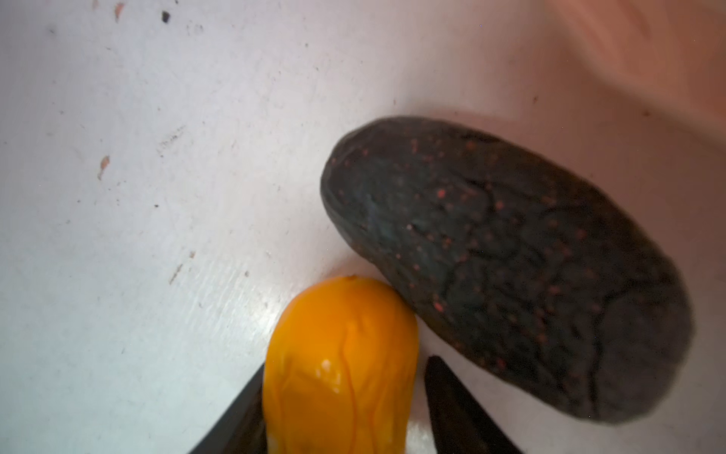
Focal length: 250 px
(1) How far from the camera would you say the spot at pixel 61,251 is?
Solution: Maybe 12.0 cm.
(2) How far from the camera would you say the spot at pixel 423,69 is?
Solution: Maybe 9.7 cm.
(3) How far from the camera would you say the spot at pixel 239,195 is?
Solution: Maybe 10.8 cm.
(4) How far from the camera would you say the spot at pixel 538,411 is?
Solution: Maybe 9.5 cm.
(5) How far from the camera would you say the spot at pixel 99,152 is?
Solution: Maybe 11.7 cm.
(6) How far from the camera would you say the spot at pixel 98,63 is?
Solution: Maybe 11.6 cm.
